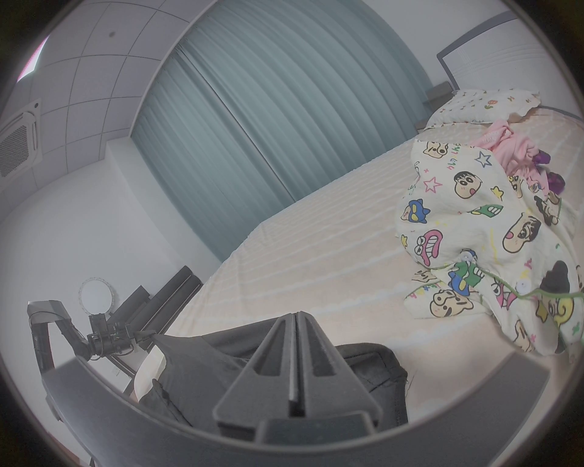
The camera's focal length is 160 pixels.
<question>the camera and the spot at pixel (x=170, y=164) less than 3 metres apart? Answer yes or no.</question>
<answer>Yes</answer>
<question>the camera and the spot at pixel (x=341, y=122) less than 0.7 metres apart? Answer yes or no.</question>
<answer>No</answer>
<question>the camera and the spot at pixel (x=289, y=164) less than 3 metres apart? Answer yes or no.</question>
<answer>Yes</answer>
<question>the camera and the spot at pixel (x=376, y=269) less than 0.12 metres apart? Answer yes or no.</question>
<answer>No</answer>
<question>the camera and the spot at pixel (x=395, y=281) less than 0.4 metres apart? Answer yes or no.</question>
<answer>Yes</answer>
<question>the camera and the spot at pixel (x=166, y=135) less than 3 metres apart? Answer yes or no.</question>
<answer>Yes</answer>
